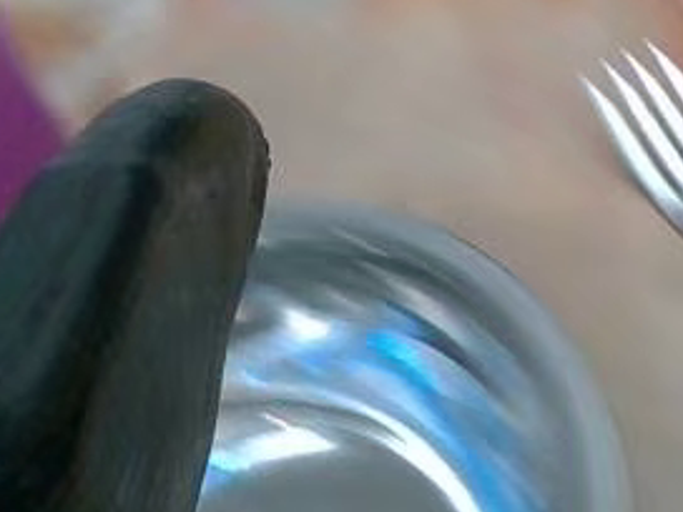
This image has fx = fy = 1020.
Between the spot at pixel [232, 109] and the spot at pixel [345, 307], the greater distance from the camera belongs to the spot at pixel [345, 307].
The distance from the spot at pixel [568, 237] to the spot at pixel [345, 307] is 0.058 metres.
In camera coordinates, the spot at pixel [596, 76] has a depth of 0.260 metres.
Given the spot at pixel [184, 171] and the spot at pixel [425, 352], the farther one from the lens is the spot at pixel [425, 352].
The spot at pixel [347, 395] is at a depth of 0.205 metres.
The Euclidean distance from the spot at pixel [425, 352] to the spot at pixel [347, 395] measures 0.022 metres.
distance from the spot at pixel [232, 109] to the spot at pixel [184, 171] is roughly 0.021 metres
